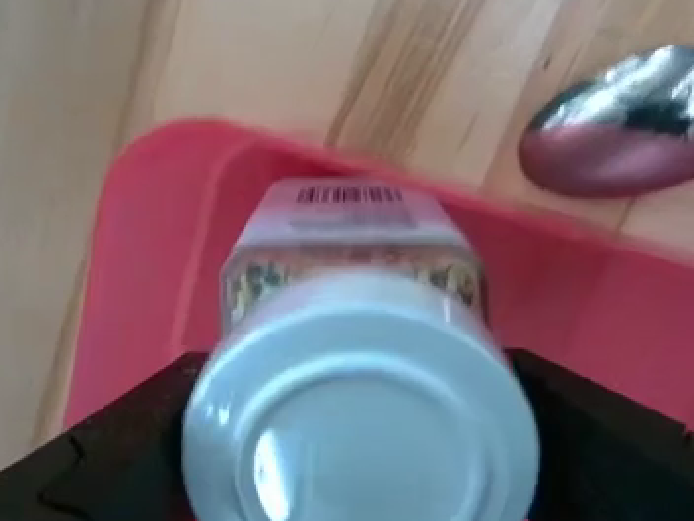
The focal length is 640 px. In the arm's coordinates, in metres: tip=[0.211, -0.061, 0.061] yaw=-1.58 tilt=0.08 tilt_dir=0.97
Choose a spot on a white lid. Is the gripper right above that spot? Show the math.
White lid: pixel (251, 494)
Where the gripper would land: (356, 376)
Error right in the image ≈ -0.014 m
Error up in the image ≈ 0.000 m
Image right, in the arm's axes = (cos(yaw), sin(yaw)) = (cos(-1.58), sin(-1.58)) = (-0.009, -1.000)
Image up, in the arm's axes = (-sin(yaw), cos(yaw)) = (1.000, -0.009)
Move = error right · image right + error up · image up = -0.014 · (-0.009, -1.000) + 0.000 · (1.000, -0.009) = (0.000, 0.014) m
New position = tip + move = (0.211, -0.061) + (0.000, 0.014) = (0.211, -0.047) m
Distance to move = √(0.000² + 0.014²) = 0.014 m
Lined up (within 0.02 m)? 0.014 < 0.02, so yes
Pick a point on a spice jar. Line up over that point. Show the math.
Spice jar: pixel (355, 298)
Where the gripper would land: (356, 376)
Error right in the image ≈ -0.001 m
Error up in the image ≈ 0.024 m
Image right, in the arm's axes = (cos(yaw), sin(yaw)) = (cos(-1.58), sin(-1.58)) = (-0.009, -1.000)
Image up, in the arm's axes = (-sin(yaw), cos(yaw)) = (1.000, -0.009)
Move = error right · image right + error up · image up = -0.001 · (-0.009, -1.000) + 0.024 · (1.000, -0.009) = (0.024, 0.001) m
New position = tip + move = (0.211, -0.061) + (0.024, 0.001) = (0.235, -0.060) m
Distance to move = √(0.024² + 0.001²) = 0.024 m
Lined up to begin with (within 0.02 m)? 0.024 ≥ 0.02, so no
